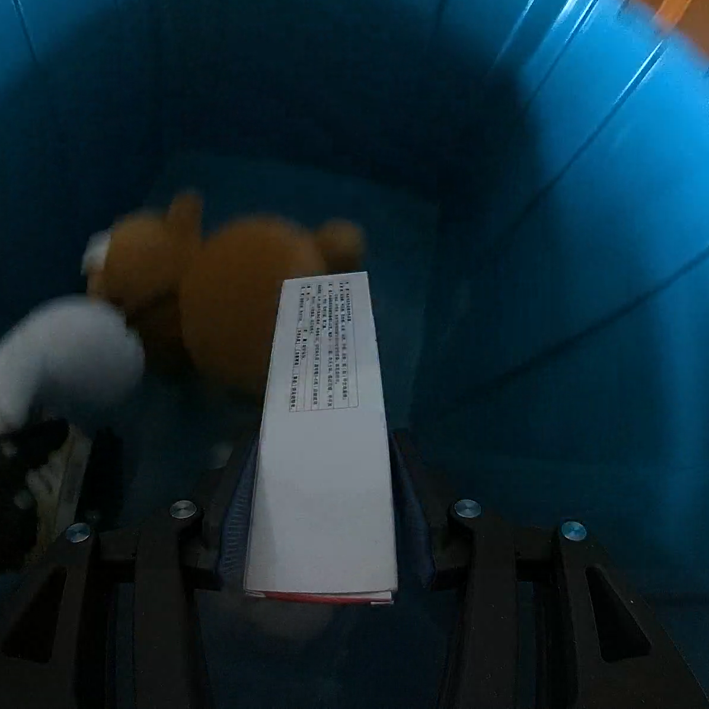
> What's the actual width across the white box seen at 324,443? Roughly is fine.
4 centimetres
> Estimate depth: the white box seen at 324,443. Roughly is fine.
11 centimetres
